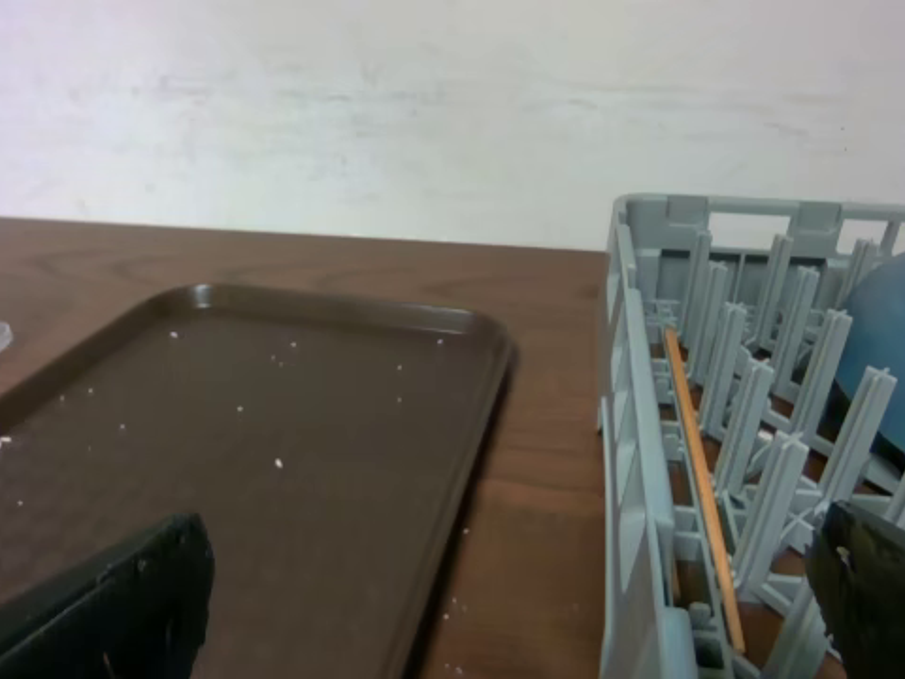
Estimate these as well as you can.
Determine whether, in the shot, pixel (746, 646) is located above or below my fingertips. below
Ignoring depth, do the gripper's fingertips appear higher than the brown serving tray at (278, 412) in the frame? no
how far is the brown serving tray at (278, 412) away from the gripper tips approximately 0.324 m
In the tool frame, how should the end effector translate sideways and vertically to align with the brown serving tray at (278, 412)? 0.143 m left; 0.132 m down
